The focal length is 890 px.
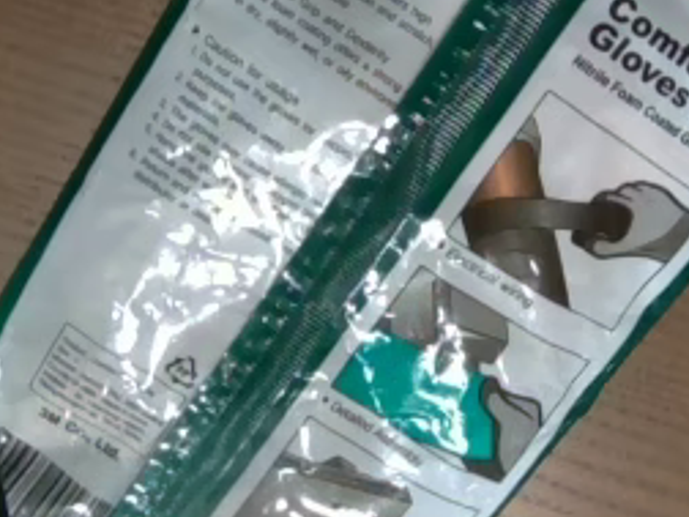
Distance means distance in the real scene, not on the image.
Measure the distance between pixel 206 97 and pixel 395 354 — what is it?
2.84 inches

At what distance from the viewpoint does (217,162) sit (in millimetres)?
197

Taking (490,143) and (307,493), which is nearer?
(490,143)

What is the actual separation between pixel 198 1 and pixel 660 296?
12.4 cm

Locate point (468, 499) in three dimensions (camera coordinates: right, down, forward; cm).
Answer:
(3.1, 5.8, 22.2)

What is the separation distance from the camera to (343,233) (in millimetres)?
199

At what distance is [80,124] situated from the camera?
0.690ft

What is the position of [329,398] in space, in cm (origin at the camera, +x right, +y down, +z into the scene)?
(-0.3, 3.2, 21.3)

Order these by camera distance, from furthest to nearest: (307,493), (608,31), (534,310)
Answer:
1. (307,493)
2. (534,310)
3. (608,31)

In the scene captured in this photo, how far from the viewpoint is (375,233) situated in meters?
0.197

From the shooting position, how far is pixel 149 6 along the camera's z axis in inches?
7.82

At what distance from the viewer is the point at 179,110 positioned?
0.195 m

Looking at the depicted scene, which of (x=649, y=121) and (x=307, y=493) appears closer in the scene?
(x=649, y=121)

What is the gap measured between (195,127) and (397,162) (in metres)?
0.045

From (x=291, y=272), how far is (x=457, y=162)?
46 millimetres

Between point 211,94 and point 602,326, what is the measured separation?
103 millimetres

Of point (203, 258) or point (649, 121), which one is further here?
point (203, 258)

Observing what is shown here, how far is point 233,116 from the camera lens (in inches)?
7.60

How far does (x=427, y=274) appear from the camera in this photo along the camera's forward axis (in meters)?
0.199

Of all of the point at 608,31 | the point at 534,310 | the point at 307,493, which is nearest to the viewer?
the point at 608,31

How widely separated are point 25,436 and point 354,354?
88mm

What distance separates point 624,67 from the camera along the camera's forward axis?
181mm

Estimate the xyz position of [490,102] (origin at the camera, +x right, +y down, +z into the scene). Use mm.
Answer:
(31, -33, 185)
